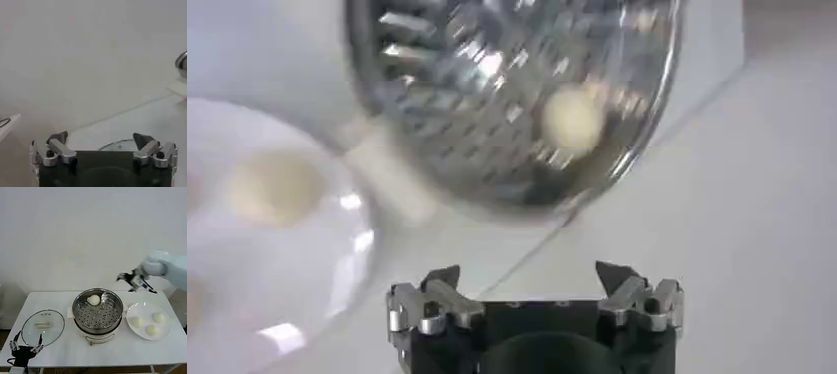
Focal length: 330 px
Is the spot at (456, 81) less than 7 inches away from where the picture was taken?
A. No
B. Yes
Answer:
A
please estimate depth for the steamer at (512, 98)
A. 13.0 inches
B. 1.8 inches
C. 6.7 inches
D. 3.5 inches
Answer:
A
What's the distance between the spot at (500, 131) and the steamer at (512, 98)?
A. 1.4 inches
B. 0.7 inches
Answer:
A
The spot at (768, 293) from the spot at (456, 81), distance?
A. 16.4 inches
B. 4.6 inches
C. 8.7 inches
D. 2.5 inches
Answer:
A
